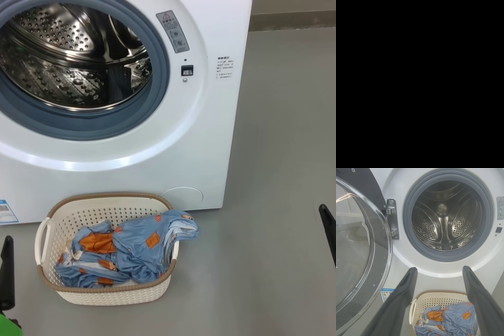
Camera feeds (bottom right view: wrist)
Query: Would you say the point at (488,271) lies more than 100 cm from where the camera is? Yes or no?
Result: No
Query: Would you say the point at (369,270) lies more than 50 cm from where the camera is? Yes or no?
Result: No
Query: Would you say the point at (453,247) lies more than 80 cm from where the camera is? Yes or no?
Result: No
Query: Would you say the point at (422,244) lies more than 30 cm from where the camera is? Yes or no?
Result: Yes
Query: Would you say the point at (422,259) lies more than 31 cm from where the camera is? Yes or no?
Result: Yes
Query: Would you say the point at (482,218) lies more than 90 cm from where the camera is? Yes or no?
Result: No
